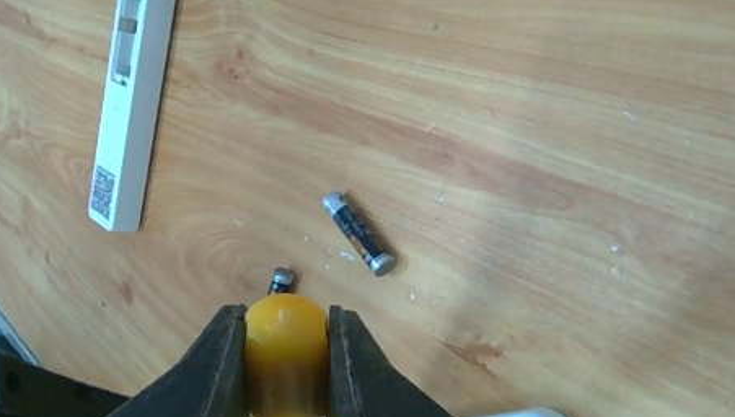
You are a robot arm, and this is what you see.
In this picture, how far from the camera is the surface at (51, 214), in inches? Maybe 20.3in.
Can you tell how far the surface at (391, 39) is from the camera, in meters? Roughly 0.289m from the viewpoint.
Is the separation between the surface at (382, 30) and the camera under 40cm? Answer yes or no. yes
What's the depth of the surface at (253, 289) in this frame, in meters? Maybe 0.347m.
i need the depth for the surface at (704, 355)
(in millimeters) It's roughly 207mm from the lens.
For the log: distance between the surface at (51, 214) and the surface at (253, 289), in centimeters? approx 25.6cm
